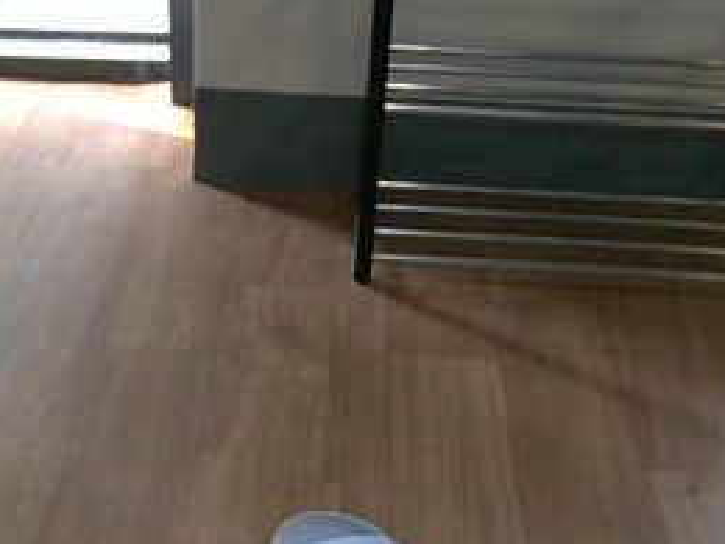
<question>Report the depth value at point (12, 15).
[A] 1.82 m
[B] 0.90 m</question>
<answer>A</answer>
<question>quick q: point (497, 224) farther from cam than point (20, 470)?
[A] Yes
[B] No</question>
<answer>A</answer>
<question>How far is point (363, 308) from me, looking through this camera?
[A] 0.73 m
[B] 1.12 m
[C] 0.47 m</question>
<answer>B</answer>
